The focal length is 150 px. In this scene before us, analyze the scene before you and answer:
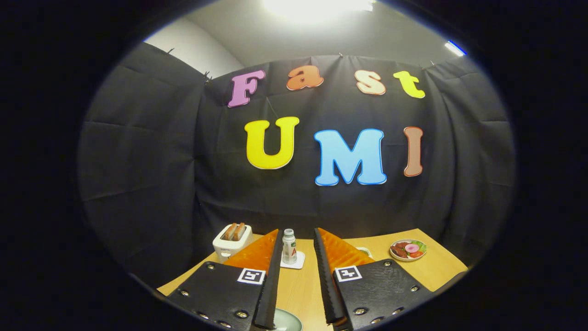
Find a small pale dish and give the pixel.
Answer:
(365, 251)

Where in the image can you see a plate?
[286,320]

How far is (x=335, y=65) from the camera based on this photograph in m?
0.746

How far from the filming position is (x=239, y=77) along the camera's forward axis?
879 millimetres

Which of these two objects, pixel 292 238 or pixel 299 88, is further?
pixel 299 88

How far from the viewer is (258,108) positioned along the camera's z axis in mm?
828

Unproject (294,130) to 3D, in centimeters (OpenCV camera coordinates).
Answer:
(-1.7, -25.4, 78.1)

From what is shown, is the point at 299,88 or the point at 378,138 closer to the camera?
the point at 378,138

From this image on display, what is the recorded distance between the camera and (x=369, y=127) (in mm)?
717

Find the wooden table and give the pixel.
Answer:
[436,269]

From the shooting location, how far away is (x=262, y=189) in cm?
80.7

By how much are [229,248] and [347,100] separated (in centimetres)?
98.0

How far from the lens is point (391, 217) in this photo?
0.707m

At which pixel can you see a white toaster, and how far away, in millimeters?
(231, 240), 465 millimeters

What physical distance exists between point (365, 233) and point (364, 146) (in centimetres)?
55.5

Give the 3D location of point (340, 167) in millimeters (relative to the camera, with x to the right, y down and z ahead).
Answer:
(218, -24, 737)

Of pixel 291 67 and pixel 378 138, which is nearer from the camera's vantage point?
pixel 378 138

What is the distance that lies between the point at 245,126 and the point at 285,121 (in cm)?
24.5

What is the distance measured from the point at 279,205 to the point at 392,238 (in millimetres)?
691

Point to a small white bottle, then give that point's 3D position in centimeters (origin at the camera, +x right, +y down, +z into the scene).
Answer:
(289, 246), at (-3.2, 33.3, 51.6)

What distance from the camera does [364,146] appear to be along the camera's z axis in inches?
28.24

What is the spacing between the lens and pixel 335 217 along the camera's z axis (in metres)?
0.748
